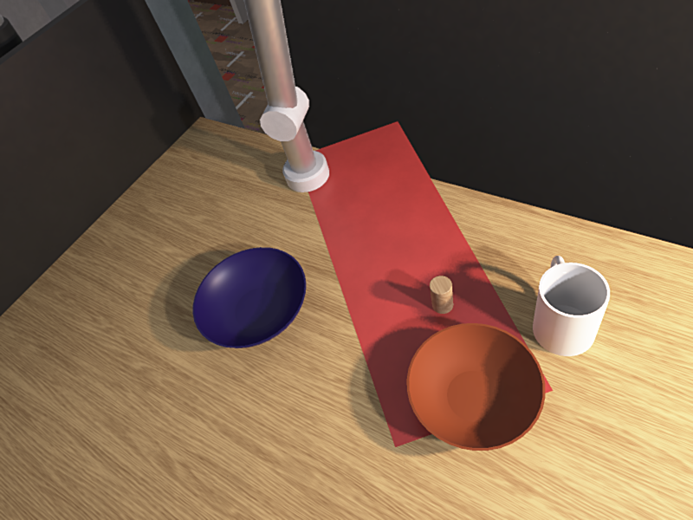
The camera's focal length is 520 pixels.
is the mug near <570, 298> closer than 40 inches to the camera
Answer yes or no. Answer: yes
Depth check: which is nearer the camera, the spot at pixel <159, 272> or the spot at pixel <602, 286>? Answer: spot at pixel <602, 286>
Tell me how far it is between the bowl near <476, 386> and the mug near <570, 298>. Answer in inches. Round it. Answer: 7
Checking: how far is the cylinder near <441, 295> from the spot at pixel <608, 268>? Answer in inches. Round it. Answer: 10
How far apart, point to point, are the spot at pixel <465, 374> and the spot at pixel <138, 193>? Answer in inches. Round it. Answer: 30
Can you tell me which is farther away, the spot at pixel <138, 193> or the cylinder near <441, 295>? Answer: spot at pixel <138, 193>
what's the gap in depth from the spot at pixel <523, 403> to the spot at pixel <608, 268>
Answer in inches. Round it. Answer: 4
